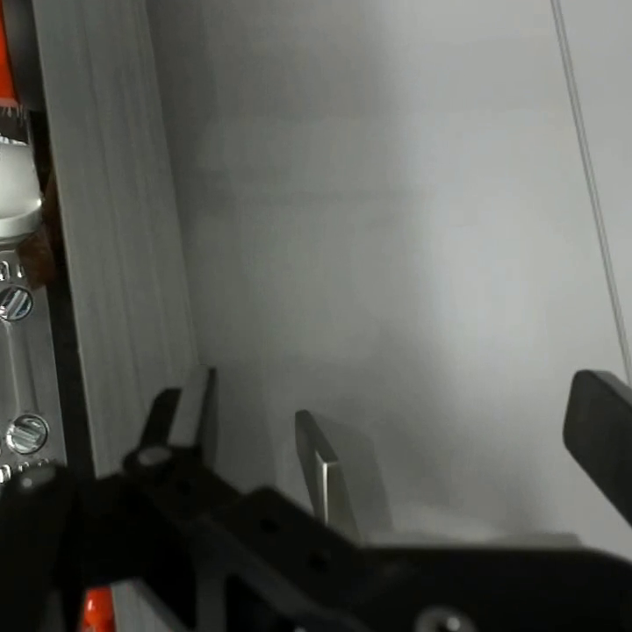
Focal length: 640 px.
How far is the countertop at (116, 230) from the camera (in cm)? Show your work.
True size ~ 3.8 cm
Edges: (63, 238), (177, 222)
Apparent size = sqrt((177 - 63)**2 + (238 - 222)**2) = 115 px
Depth = focal length * true size / apparent size = 640 * 3.8 / 115 = 21.1 cm
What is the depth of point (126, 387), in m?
0.21
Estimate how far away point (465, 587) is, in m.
0.09
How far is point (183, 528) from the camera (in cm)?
9.9
